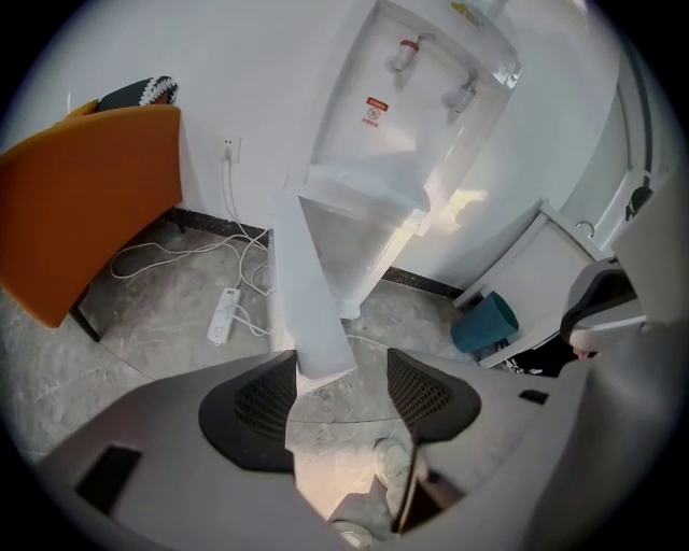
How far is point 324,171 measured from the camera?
0.786 ft

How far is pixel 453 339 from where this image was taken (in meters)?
0.725

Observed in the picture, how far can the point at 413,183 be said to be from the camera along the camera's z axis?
0.276 metres

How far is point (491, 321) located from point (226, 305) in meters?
1.028

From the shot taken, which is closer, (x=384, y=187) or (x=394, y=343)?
(x=384, y=187)

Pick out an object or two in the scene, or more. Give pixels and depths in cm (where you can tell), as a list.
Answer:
- teal cylinder [484, 324]: 58.6 cm
- white cabinet door [307, 280]
- white water dispenser [421, 108]
- orange sofa [86, 203]
- power strip [224, 315]: 42.0 cm

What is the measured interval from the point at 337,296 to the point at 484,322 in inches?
26.58

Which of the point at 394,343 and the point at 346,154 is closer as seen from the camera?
the point at 346,154

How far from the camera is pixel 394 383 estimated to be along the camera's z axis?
3.32 inches

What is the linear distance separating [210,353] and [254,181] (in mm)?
570

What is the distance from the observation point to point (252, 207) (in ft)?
1.827

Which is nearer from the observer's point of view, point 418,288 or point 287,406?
point 287,406

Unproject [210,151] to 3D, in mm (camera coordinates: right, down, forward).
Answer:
(-463, -431, 390)

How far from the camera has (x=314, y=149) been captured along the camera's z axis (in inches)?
8.28

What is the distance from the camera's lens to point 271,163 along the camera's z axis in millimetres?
450

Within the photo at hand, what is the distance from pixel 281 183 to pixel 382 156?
39.9cm

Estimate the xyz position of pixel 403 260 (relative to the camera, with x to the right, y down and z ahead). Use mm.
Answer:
(290, -66, 764)

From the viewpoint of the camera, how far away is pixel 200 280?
0.478 metres
